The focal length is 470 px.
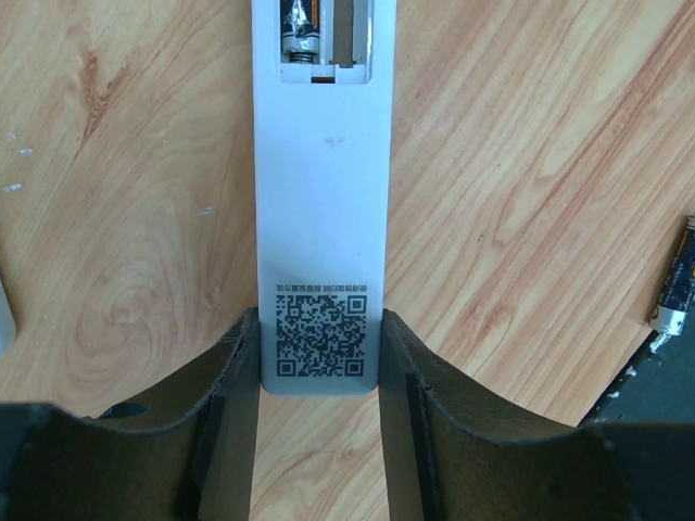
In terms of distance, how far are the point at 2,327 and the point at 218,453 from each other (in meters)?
0.100

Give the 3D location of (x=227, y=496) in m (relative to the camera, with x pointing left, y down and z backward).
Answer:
(0.021, 0.040, -0.079)

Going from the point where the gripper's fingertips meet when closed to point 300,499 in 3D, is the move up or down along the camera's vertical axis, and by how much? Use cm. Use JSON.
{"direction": "down", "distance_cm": 7.0}

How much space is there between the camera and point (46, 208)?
132 millimetres

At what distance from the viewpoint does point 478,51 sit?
143 mm

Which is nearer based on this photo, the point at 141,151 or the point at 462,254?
the point at 141,151

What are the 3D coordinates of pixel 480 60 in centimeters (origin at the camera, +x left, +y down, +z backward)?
(-4.0, -6.1, -14.3)

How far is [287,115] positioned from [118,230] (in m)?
0.063

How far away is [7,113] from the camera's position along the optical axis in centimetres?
12.4

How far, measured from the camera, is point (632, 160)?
0.160 meters

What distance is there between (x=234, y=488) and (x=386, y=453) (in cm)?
4.9

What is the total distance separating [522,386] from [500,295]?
0.127 feet

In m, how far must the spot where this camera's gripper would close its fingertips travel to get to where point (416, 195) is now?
0.049

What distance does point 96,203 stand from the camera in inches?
5.29

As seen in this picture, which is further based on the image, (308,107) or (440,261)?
(440,261)

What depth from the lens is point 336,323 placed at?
13.2 cm

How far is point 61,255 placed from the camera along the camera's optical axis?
0.136m

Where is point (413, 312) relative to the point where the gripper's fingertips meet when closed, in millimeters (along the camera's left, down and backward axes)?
(-30, -1, -12)

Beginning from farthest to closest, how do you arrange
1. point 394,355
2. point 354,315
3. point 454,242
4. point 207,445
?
point 454,242, point 354,315, point 394,355, point 207,445

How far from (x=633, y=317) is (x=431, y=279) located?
81 mm

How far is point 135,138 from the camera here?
13.2 cm

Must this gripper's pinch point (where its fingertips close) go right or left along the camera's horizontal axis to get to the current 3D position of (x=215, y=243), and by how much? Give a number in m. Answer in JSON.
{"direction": "left", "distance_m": 0.033}

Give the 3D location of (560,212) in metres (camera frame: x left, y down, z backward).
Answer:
(-0.072, -0.016, -0.161)

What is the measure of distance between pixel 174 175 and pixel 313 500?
0.127 m

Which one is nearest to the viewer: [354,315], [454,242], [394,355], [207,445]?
[207,445]

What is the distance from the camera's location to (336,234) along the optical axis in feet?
0.415
